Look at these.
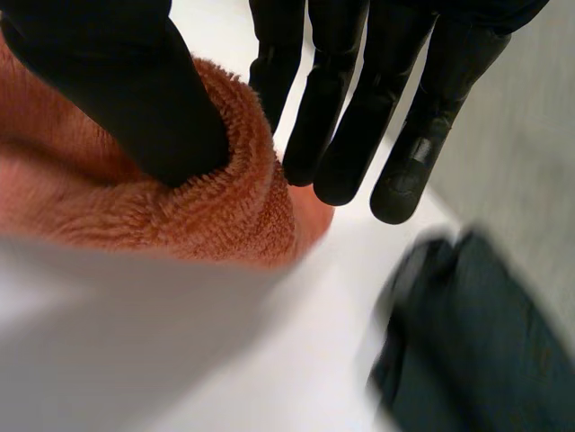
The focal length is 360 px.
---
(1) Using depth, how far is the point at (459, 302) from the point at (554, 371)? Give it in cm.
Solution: approximately 9.1 centimeters
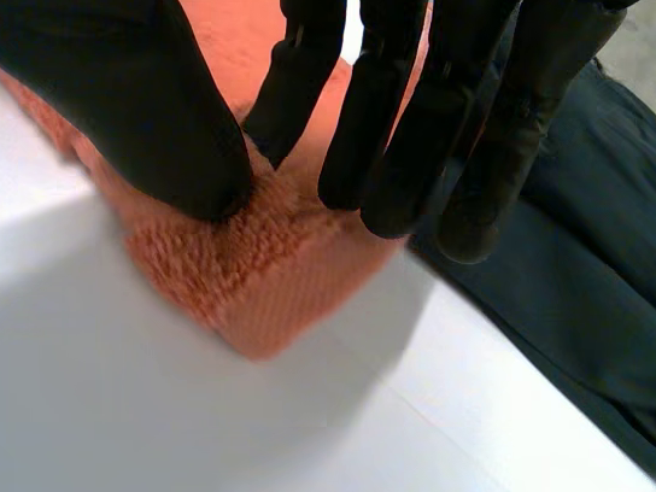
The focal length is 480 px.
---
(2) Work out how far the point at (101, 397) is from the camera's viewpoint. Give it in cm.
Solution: approximately 10.0 centimeters
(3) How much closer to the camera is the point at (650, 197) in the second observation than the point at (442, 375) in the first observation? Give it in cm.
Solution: 6.6 centimeters
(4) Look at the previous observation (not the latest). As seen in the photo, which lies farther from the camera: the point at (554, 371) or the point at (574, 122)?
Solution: the point at (574, 122)
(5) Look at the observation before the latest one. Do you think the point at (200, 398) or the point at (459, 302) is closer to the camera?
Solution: the point at (200, 398)
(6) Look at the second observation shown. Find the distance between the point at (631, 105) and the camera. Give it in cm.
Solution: approximately 30.0 centimeters
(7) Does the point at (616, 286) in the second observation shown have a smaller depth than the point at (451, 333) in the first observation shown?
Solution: yes
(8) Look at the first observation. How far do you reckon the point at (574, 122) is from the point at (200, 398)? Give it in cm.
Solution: approximately 62.4 centimeters
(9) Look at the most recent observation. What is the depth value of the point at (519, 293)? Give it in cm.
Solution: approximately 17.4 centimeters
